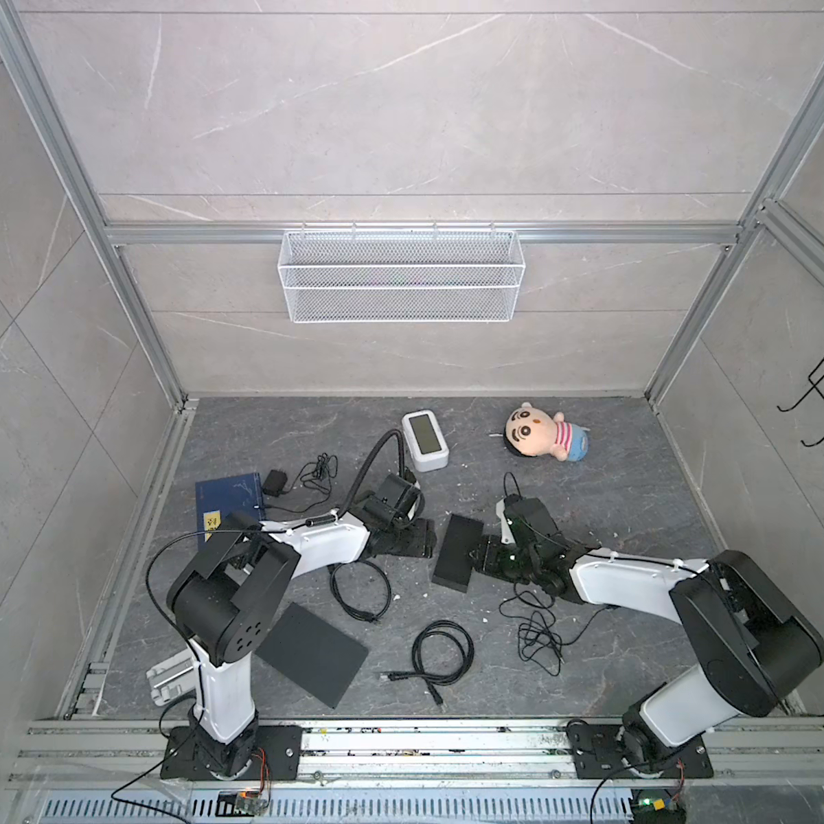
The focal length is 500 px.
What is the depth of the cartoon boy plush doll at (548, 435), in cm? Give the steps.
Actual size ≈ 18.1 cm
Endpoints: (506, 423), (590, 447)
Size in the image = √((590 - 506)² + (447 - 423)²) = 87 px
Depth = focal length × actual size / size in the image = 500 × 18.1 / 87 = 104.0 cm
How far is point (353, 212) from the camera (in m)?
0.92
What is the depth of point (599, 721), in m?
0.79
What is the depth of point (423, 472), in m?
1.08
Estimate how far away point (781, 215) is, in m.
0.85
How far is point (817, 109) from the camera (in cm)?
77.9
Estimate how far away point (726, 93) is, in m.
0.78
